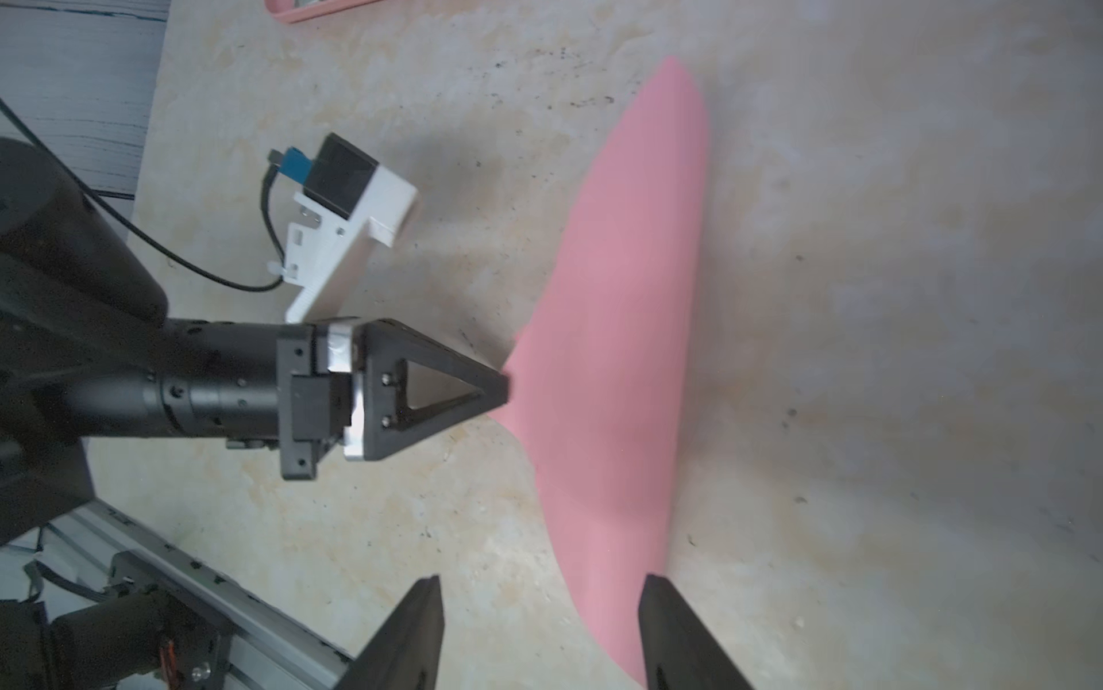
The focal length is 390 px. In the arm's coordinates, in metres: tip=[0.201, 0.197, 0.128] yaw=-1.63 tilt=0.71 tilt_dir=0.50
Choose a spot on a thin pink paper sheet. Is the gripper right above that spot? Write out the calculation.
Thin pink paper sheet: pixel (595, 367)
Going straight down, the gripper lands at: (640, 499)
Error right in the image ≈ -0.022 m
Error up in the image ≈ 0.064 m
Image right, in the arm's axes = (cos(yaw), sin(yaw)) = (cos(-1.63), sin(-1.63)) = (-0.059, -0.998)
Image up, in the arm's axes = (-sin(yaw), cos(yaw)) = (0.998, -0.059)
Move = error right * image right + error up * image up = -0.022 * (-0.059, -0.998) + 0.064 * (0.998, -0.059) = (0.065, 0.018) m
Goal = tip + move = (0.201, 0.197) + (0.065, 0.018) = (0.266, 0.215) m
Distance to move = sqrt(0.065^2 + 0.018^2) = 0.067 m
Lined up (within 0.02 m)? 0.067 >= 0.02, so no
